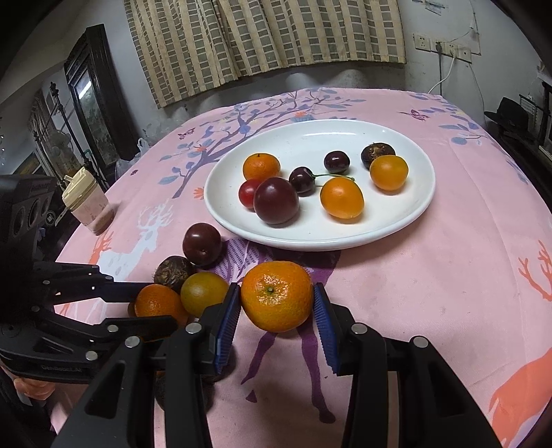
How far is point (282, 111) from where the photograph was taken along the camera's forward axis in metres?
0.454

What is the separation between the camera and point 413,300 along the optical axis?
12.2 cm

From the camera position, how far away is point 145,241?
246mm

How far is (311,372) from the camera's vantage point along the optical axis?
11.2cm

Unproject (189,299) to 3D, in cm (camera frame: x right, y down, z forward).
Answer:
(-6.2, 4.6, 13.8)

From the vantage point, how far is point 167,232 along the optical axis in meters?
0.245

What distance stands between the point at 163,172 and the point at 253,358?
40.6 centimetres

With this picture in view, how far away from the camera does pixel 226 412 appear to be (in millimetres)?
100

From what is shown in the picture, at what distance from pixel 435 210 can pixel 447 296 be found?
0.301 ft

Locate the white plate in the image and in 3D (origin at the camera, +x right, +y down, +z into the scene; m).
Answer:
(406, 220), at (0.092, -0.010, 0.130)

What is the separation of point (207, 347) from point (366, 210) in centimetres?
17.1

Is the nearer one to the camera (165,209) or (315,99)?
(165,209)

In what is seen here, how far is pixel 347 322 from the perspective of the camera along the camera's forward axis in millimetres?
84

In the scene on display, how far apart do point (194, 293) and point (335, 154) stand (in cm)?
19.6

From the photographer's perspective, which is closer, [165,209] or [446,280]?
[446,280]

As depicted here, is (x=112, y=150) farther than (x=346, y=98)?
Yes

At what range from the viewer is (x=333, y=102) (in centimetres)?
44.8

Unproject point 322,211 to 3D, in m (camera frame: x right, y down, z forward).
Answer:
(0.043, -0.022, 0.196)
